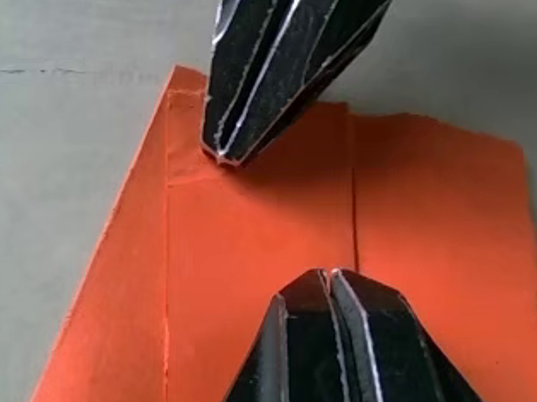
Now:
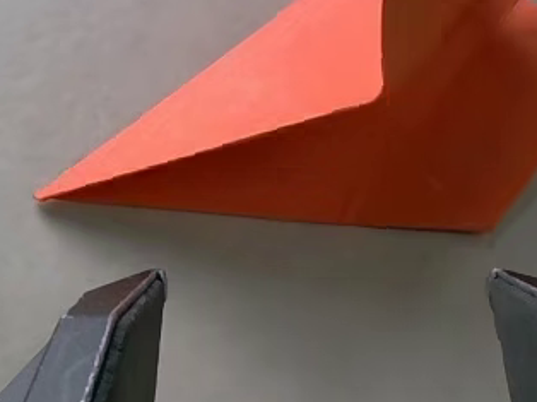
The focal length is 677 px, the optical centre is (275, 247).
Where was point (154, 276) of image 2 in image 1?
on the gripper
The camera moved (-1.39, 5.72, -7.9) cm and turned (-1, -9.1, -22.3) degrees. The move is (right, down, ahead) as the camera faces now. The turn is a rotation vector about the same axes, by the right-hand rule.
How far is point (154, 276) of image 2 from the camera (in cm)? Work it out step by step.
Same point in image 1: it moves with the camera, so can't triangulate
Depth by eye ≈ 9.1 cm
